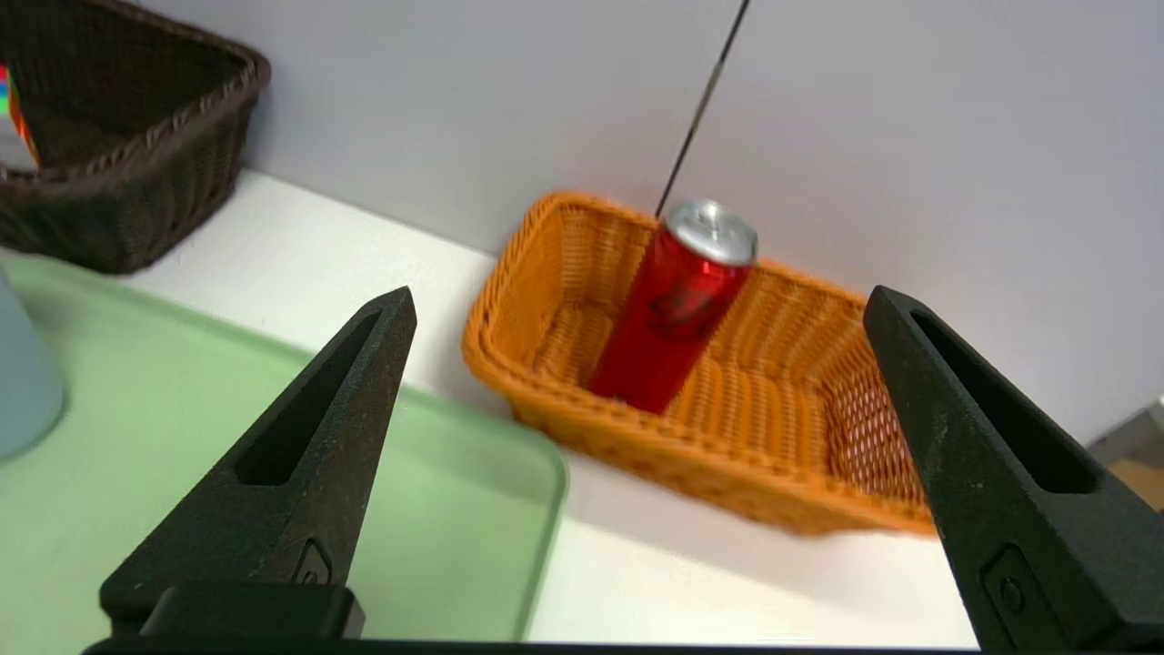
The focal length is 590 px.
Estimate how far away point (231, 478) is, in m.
0.072
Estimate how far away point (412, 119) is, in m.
0.434
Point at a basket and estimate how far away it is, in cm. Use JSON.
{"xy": [139, 87], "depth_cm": 43.7}
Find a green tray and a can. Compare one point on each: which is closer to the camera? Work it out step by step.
Green tray: at (164, 367), depth ≈ 34.8 cm
Can: at (697, 265), depth ≈ 29.4 cm
Depths: 29.4 < 34.8
Closer to the camera: can
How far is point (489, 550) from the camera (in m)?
0.322
